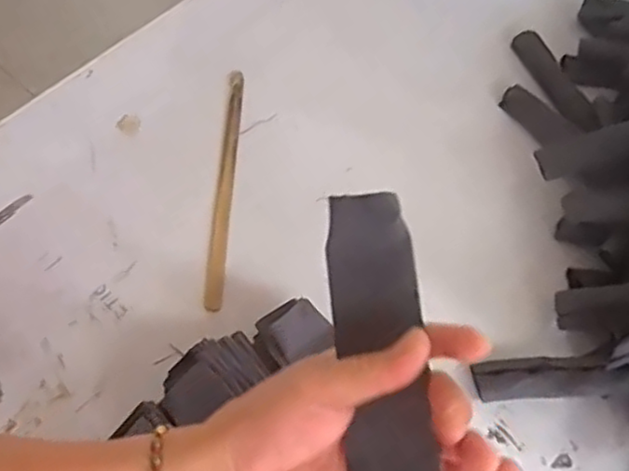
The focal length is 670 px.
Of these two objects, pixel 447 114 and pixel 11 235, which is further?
pixel 447 114

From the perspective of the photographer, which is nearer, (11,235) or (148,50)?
(11,235)

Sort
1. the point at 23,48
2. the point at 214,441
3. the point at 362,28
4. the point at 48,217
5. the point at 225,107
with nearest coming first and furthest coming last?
the point at 214,441
the point at 48,217
the point at 225,107
the point at 362,28
the point at 23,48

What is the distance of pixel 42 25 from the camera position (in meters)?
2.06

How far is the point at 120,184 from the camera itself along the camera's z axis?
2.030 ft

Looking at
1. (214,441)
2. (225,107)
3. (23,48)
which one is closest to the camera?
(214,441)

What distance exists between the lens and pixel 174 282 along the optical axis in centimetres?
57.9

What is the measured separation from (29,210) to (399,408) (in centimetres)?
40.8

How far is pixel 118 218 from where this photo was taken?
0.60 meters

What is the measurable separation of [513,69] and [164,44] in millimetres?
394

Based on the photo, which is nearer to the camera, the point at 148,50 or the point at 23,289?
the point at 23,289

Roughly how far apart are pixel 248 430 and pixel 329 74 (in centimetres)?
49.8

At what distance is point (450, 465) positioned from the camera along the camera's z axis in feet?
1.09

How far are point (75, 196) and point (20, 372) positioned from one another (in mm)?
169

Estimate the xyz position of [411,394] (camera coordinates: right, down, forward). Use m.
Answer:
(0.045, 0.076, 0.337)

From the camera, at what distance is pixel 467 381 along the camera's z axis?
0.58 metres

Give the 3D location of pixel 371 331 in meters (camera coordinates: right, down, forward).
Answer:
(0.026, 0.048, 0.343)

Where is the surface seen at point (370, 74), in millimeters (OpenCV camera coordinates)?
(60, -184, 762)

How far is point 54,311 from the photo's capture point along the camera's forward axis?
1.801 ft

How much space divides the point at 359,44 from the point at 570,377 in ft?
1.38

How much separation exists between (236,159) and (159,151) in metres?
0.08

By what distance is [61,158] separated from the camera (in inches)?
24.31

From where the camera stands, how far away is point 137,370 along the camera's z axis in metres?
0.54
